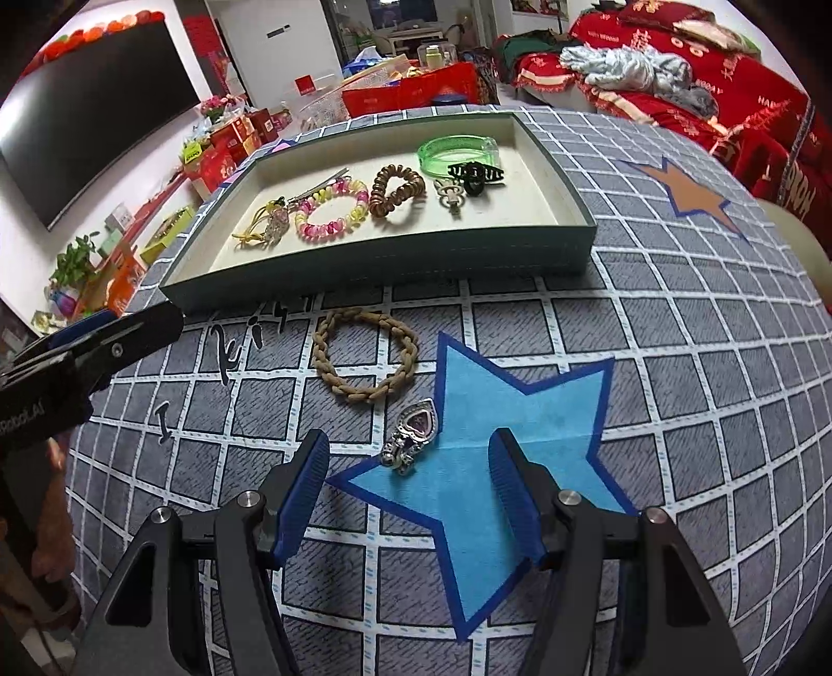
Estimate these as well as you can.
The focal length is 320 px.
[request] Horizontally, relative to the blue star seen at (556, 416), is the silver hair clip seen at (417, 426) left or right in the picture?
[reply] left
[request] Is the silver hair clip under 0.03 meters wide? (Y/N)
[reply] Y
